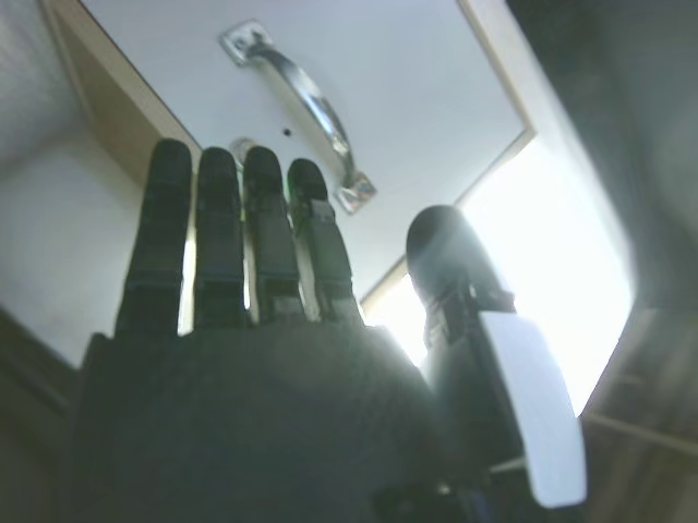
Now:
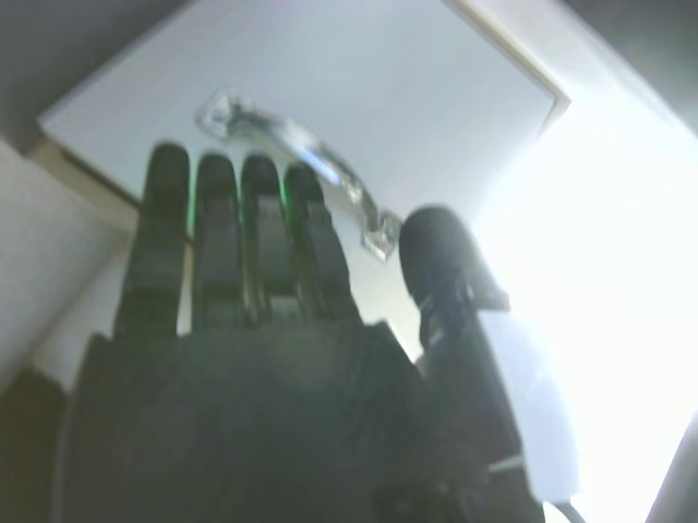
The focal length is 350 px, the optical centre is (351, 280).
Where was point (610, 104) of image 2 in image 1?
[557, 159]
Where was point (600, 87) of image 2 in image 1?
[553, 143]
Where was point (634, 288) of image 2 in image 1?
[539, 317]
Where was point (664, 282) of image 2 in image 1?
[562, 319]
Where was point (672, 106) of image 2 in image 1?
[601, 178]
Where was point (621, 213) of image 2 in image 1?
[543, 251]
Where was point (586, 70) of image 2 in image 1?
[546, 125]
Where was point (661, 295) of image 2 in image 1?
[557, 329]
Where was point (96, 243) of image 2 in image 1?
[52, 118]
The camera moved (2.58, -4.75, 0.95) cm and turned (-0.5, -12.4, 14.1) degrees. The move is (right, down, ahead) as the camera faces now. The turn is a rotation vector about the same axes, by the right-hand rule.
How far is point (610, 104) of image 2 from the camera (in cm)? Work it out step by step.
Match in image 1: (557, 159)
Lens distortion: too large to triangulate
Depth by eye ≈ 48.7 cm
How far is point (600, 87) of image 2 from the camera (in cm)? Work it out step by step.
Match in image 1: (553, 143)
Lens distortion: too large to triangulate
Depth by eye ≈ 48.5 cm
